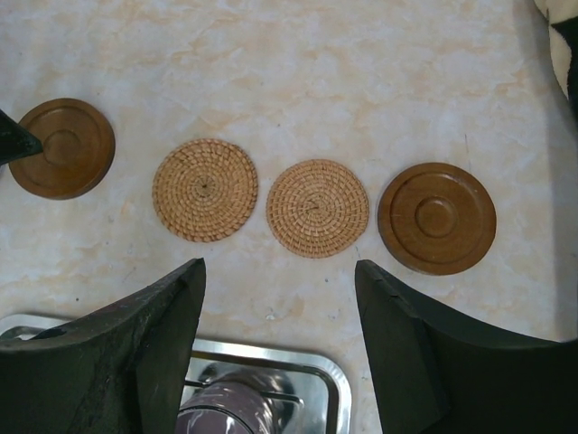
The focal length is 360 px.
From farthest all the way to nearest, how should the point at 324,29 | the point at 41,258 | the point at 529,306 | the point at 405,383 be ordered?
the point at 324,29 → the point at 41,258 → the point at 529,306 → the point at 405,383

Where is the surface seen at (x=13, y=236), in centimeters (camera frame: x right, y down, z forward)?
(-28.1, 1.7, 35.8)

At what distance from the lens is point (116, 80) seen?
0.386 meters

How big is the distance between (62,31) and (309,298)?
1.337ft

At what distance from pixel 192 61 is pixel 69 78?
14.0 centimetres

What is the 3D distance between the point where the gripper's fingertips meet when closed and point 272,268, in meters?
0.194

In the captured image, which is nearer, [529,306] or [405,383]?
[405,383]

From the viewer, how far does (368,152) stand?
359 mm

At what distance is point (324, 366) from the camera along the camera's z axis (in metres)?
0.313

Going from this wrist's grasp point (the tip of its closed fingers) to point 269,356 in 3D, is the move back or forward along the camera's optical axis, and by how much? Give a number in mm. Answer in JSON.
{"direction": "forward", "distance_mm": 169}

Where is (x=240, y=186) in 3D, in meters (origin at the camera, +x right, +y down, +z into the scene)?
(-0.048, -0.033, 0.353)

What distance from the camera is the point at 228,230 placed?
1.135ft

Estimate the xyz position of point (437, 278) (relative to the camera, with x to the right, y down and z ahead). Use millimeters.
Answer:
(140, 55, 333)

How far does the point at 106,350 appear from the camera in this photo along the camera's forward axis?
0.067 meters

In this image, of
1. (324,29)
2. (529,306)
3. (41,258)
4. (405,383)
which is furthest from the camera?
(324,29)

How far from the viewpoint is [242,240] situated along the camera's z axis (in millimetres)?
347

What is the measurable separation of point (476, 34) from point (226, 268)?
1.190 ft

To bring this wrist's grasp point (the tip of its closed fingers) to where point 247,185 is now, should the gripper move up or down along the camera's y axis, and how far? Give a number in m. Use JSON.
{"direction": "up", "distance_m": 0.054}

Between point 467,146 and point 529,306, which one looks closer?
point 529,306

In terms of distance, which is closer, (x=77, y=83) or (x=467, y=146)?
(x=467, y=146)

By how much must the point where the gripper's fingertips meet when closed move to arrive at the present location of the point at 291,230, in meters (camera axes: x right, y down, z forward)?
(0.006, -0.010, 0.195)

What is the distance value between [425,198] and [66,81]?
0.404 metres

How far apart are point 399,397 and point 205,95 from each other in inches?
14.04

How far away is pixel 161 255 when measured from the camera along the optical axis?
0.348m

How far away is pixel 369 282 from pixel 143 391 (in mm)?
78

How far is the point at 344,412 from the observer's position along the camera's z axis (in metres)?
0.306

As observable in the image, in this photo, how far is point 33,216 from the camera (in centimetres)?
36.1
